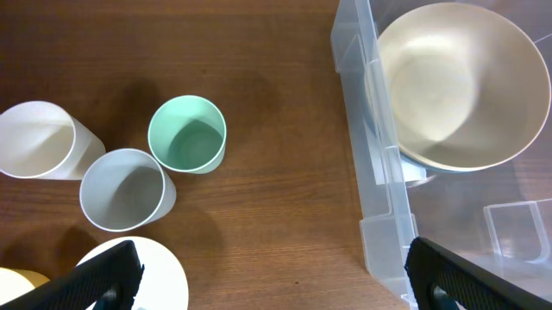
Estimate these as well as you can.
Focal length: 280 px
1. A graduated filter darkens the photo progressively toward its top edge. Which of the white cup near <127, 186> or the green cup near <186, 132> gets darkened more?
The green cup.
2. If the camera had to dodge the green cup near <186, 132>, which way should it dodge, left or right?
Right.
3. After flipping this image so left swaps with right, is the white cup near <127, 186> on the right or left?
Right.
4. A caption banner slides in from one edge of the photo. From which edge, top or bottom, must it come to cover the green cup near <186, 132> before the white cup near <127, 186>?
Top.
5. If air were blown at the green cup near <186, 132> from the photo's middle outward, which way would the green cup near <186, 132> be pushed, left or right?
Left.
